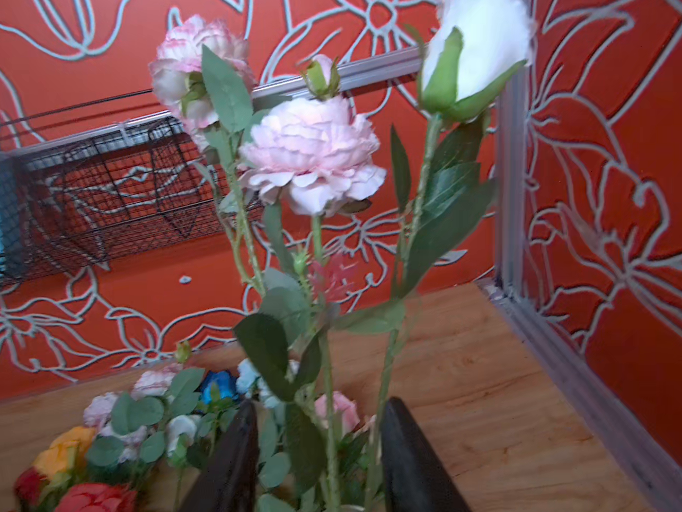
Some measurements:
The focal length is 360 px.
Is the red rose at pixel (95,507) located at the right of the gripper, in this picture? Answer in JSON.
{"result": false}
How should the TCP move vertically in its camera image, up or down, to point straight at the red rose at pixel (95,507)? Answer in JSON.
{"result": "down"}
In the wrist camera image, what side-to-side and up-down translation aligns the tool tip with the frilly pink bloom at pixel (307,155), in centimetres? Round it. Answer in JSON. Positive means right and up.
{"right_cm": -1, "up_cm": 3}
What's the approach-axis offset to the frilly pink bloom at pixel (307,155) from the fingertips, in centimetres? Round it. Answer in JSON.
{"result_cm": 11}
